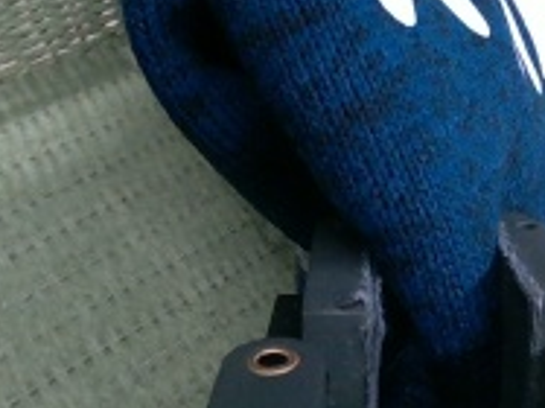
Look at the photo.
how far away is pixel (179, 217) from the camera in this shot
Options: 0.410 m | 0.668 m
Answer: 0.410 m
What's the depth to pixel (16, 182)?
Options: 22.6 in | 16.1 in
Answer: 16.1 in
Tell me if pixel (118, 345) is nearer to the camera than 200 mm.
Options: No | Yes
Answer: No
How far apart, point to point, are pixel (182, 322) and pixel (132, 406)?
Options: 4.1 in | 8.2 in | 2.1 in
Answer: 2.1 in
